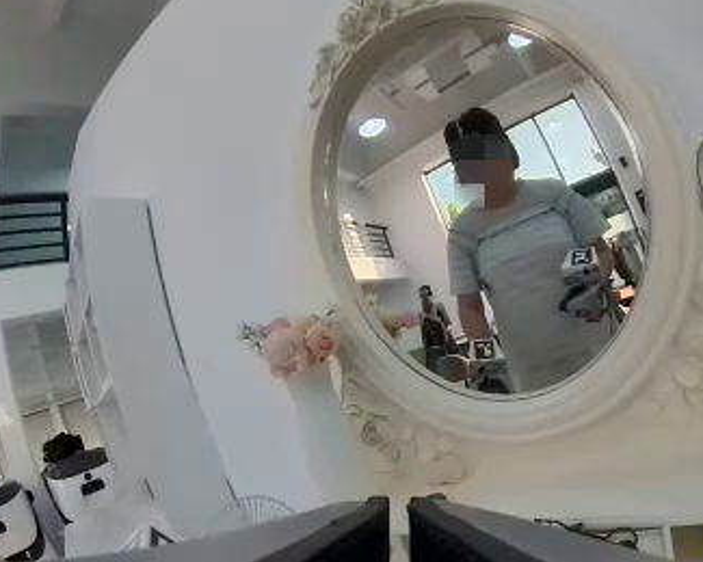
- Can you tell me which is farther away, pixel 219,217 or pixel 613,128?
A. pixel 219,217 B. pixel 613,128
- A
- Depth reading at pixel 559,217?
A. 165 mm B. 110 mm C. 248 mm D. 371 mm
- D
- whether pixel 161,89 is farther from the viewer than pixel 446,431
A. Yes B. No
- A
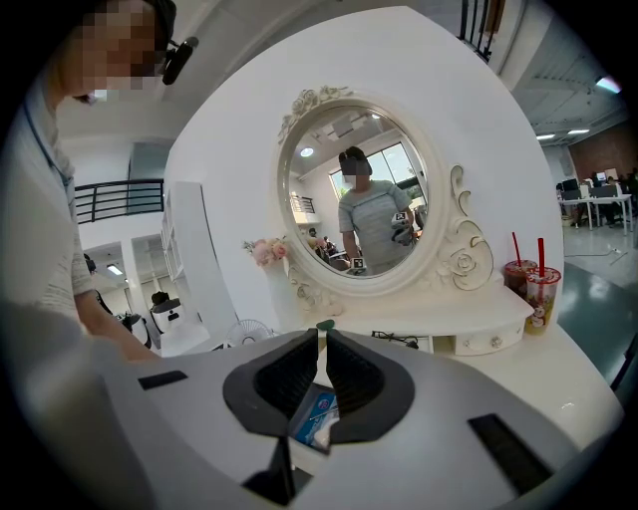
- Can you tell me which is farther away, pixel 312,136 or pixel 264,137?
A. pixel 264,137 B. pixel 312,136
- A
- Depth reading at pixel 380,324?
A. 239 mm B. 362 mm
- B
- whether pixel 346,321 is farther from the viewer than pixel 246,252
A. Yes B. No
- B
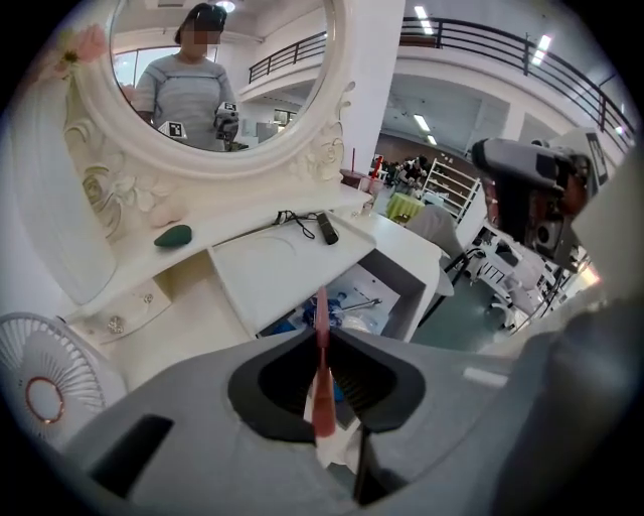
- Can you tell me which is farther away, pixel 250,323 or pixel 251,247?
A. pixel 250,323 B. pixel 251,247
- B
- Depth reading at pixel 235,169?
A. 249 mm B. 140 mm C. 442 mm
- A
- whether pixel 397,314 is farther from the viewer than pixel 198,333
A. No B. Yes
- B
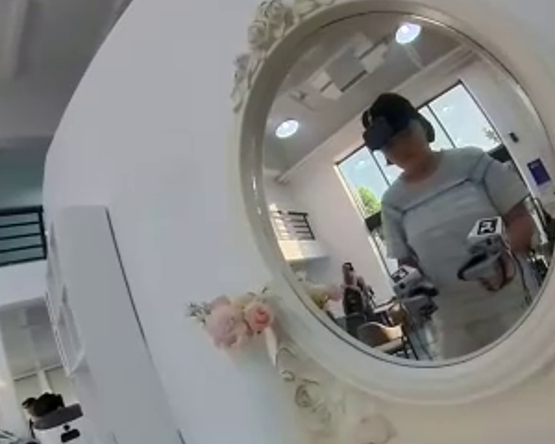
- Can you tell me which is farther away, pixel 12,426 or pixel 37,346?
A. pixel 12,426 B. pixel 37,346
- B
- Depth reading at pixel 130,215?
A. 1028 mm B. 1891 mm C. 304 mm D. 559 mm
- A
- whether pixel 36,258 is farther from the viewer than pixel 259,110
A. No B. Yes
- B
